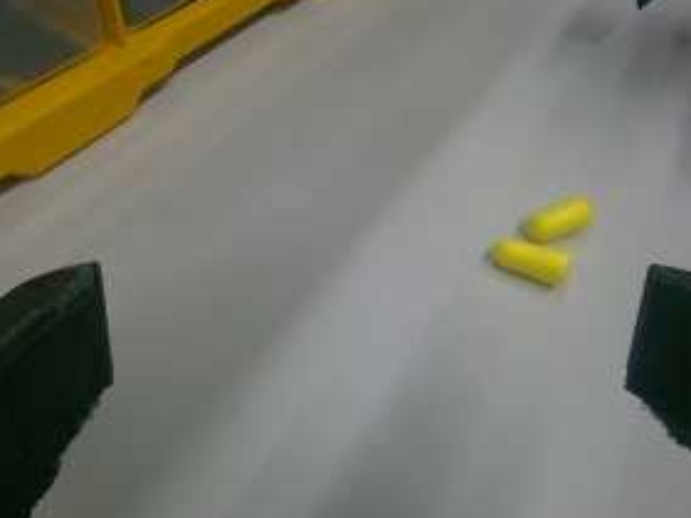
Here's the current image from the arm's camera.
pixel <534, 114> camera distance ... 259 mm
viewer distance to pixel <122, 205> ... 194 mm
depth separation pixel <462, 469> to pixel <623, 238> ... 62 mm
pixel <50, 223> depth (from camera) ... 185 mm
